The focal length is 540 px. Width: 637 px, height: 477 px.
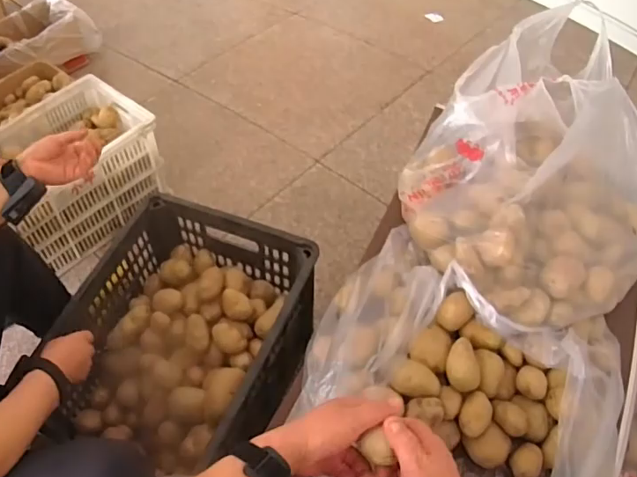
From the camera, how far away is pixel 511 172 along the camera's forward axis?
0.95m

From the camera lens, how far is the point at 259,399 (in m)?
0.92

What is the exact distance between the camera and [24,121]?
1260 mm

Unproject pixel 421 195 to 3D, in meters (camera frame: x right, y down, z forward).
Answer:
(0.189, -0.077, 0.970)

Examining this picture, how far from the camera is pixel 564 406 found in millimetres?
651

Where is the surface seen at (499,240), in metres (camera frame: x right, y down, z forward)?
(0.271, 0.000, 0.776)

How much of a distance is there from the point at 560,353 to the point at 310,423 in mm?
416

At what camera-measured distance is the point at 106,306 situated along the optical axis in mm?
953

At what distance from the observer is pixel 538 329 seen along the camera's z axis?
77.8 centimetres

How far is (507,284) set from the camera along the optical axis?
0.80m

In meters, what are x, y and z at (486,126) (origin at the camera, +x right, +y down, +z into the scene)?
(0.316, -0.203, 0.953)

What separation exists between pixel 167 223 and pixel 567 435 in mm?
811

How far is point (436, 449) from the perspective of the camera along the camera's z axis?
51.1 cm

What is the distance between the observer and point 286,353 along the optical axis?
1006 mm
